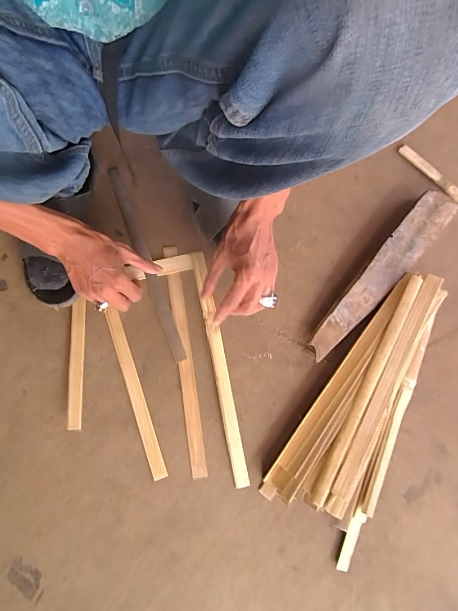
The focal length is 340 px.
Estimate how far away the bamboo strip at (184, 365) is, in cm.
50.8
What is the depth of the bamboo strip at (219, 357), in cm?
50.0
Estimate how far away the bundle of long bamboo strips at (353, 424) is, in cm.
47.7
